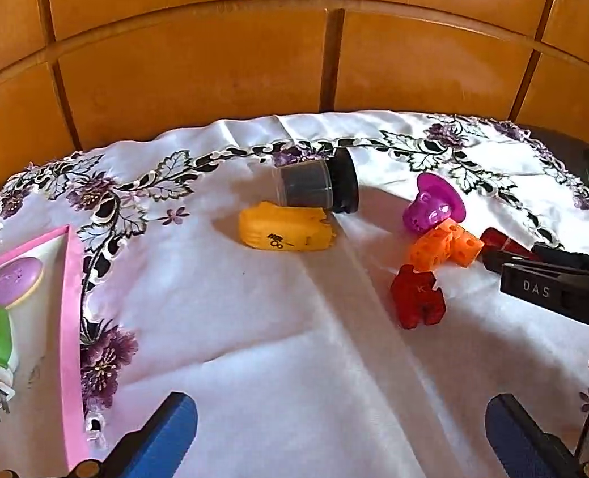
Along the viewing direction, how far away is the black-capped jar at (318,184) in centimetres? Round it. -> 27 centimetres
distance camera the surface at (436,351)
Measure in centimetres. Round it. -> 21 centimetres
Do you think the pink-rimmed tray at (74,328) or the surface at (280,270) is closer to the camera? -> the pink-rimmed tray at (74,328)
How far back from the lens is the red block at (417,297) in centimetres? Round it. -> 22 centimetres
